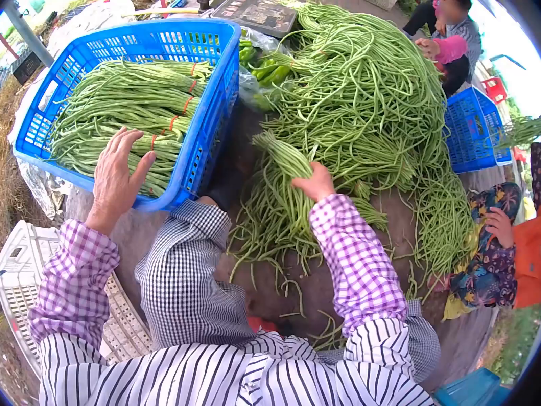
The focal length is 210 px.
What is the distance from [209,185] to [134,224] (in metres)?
0.301

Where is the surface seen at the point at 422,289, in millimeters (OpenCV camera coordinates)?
(796, 445, 790)

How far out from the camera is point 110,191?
21.8 centimetres

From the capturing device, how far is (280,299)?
0.601 metres

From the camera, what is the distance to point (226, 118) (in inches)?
19.46

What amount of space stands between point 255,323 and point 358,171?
21.71 inches

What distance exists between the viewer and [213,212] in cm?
32.1

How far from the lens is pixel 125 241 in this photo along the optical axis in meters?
0.530

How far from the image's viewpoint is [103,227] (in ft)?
0.714

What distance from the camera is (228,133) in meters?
0.535

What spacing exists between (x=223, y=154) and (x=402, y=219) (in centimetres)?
70.7

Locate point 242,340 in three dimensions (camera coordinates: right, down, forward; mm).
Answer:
(-47, 250, 316)

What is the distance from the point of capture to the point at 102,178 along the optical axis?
0.217 metres

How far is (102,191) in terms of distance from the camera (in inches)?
8.56

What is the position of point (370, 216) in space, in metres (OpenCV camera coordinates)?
(0.328, 0.043, 0.620)

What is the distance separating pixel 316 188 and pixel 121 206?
1.139 feet
